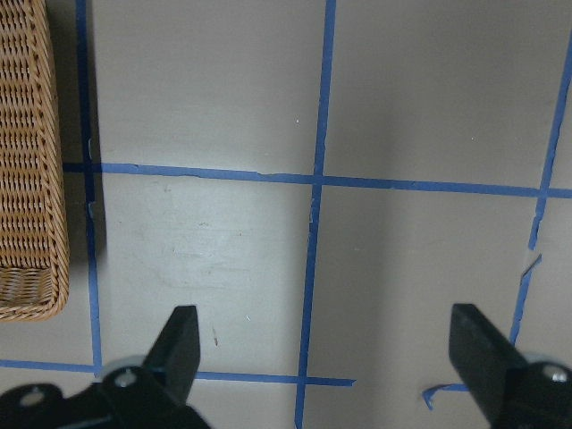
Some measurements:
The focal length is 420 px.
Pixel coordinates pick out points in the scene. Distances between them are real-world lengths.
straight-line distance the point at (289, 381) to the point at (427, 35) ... 0.401 m
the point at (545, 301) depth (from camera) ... 0.467 m
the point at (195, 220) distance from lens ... 0.443 m
